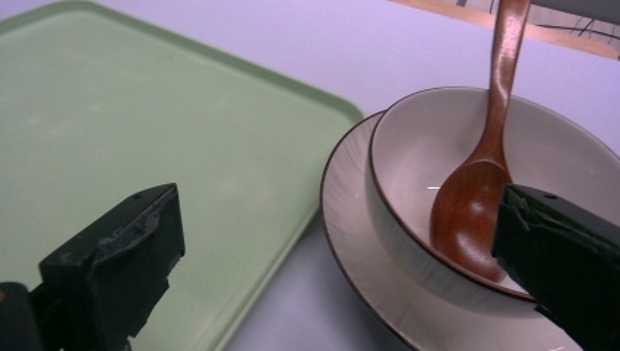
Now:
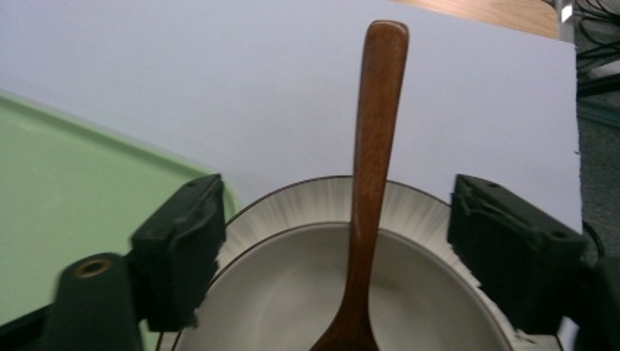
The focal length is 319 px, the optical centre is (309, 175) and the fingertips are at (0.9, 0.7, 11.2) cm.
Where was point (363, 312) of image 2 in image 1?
[499, 142]
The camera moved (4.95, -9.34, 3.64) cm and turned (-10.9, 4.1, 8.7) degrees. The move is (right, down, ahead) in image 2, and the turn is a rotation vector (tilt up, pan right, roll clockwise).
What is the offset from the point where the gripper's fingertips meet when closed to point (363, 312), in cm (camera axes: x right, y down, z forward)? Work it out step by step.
Same point in image 1: (499, 142)
Lens distortion: small
Without the rotation = (499, 142) rotated by (10.9, -4.1, -8.7) degrees = (466, 54)
Shift in y = 54 − 312 = -258 px
Pixels from centre = 54 − 175 = -121 px
Depth = (focal length × move down − pixels from centre × move ahead) ÷ shift = (319 × (-9.34) − (-121) × 3.64) ÷ (-258) = (-2979.46 − (-440.44)) ÷ (-258) = -2539.02 ÷ (-258) = 9.8 cm
Right of the camera = (x − centre x) × depth ÷ focal length = (363 − 309) × 9.8 ÷ 319 = 1.7 cm
Down from the camera = (y − centre y) × depth ÷ focal length = (312 − 175) × 9.8 ÷ 319 = 4.2 cm
Offset = (right, down, depth) − fingertips = (1.7, 4.2, 9.8) − (0.9, 0.7, 11.2) = (0.8, 3.5, -1.4) cm
Between the fingers? no
